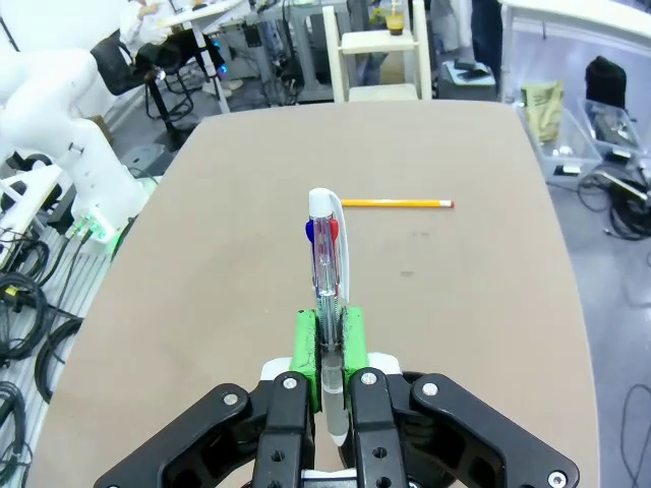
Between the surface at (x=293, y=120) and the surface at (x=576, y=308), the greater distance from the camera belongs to the surface at (x=293, y=120).
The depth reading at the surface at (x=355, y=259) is 40.5 cm.
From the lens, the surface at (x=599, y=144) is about 155.5 cm away.
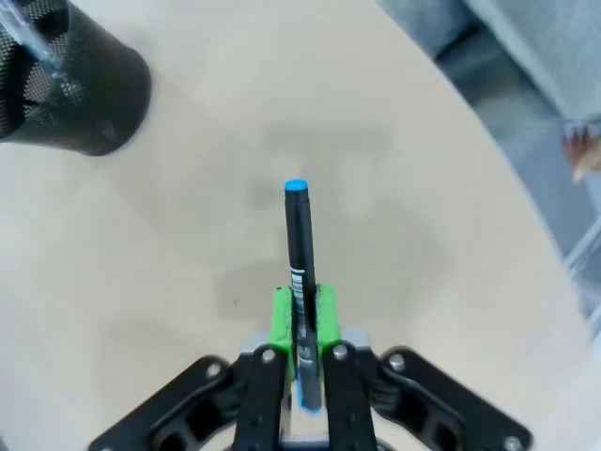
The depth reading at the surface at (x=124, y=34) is 18.9 cm.
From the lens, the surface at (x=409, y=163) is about 20.9 cm away.
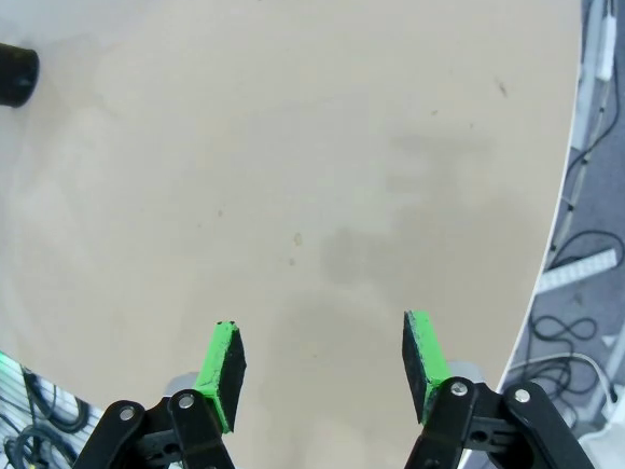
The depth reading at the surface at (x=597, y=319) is 113.8 cm.
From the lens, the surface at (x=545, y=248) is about 31.0 cm away.
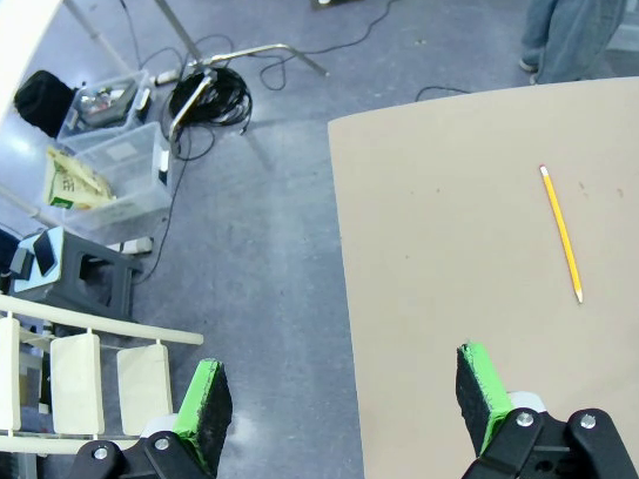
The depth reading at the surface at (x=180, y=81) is 202.7 cm.
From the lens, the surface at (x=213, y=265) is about 156.9 cm away.
